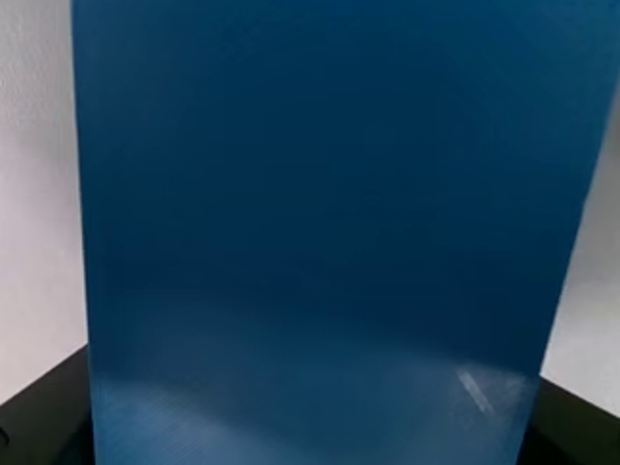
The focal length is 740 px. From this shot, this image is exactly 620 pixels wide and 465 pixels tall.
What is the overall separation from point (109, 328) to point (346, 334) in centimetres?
2.1

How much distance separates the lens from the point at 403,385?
0.07 m

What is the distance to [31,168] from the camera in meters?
0.11

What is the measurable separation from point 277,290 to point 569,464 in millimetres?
31

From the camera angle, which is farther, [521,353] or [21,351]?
[21,351]

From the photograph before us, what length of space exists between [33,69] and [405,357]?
68 mm

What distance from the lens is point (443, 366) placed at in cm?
6.6

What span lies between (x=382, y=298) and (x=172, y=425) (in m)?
0.02

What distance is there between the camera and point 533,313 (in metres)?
0.06

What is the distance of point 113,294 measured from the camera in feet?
0.20

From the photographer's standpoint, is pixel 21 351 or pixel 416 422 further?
pixel 21 351

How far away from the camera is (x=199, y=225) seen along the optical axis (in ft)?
0.20

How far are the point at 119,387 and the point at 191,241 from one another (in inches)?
0.65

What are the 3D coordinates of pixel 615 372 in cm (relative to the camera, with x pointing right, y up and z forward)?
(4.4, -2.1, 11.5)

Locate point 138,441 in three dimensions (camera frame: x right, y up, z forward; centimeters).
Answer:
(-1.6, -2.0, 6.9)

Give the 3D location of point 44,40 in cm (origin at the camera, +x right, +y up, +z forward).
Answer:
(-3.7, 2.7, 9.9)

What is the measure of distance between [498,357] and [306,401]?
0.056 feet

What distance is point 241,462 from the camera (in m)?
0.07

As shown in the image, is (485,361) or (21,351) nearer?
(485,361)

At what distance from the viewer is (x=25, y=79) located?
4.00 inches

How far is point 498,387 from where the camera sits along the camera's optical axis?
6.7 centimetres
